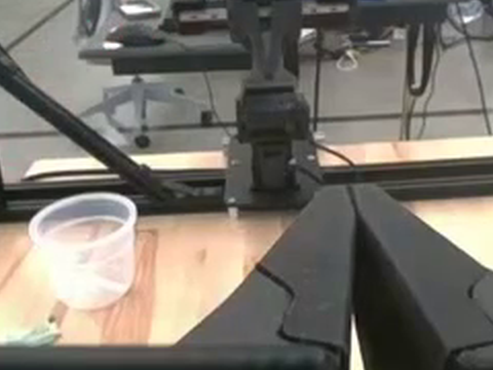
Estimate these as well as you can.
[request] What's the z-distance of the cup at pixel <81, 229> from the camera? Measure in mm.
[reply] 707 mm
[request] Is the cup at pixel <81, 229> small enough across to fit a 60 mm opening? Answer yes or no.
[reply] No
